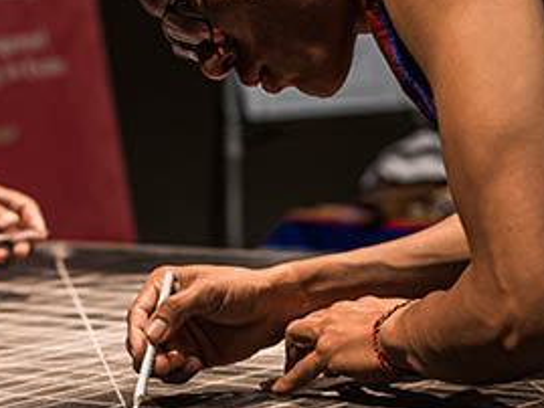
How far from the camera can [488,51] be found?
1.52 metres

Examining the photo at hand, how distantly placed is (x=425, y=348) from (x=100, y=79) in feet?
12.6

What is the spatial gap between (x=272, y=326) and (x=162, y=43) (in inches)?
194

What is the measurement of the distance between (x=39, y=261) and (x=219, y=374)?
112 cm

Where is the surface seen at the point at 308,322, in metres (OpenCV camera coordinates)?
(0.04, 0.13, 1.93)

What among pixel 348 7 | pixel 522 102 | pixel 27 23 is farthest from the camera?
pixel 27 23

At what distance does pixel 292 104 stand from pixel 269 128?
18cm

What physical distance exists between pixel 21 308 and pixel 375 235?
1.62m

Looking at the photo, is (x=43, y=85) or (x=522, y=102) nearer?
(x=522, y=102)

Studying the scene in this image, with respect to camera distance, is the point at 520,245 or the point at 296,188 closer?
the point at 520,245

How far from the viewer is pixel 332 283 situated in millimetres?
2026

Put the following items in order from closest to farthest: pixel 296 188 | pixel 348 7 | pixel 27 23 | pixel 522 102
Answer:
pixel 522 102, pixel 348 7, pixel 27 23, pixel 296 188

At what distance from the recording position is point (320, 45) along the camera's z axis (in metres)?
1.81

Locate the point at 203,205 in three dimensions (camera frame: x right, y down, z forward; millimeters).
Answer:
(-272, 4, 7057)

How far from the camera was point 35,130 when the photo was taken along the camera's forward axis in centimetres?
536

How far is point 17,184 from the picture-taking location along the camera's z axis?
526cm

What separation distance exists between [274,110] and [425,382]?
4.07m

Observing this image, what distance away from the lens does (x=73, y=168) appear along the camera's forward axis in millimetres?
5397

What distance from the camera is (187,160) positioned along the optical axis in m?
7.02

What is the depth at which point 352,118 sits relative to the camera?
751cm

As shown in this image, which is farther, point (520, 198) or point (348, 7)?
point (348, 7)

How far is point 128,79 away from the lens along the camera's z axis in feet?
22.3

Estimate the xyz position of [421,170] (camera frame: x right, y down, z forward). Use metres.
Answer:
(0.38, -0.08, 4.59)
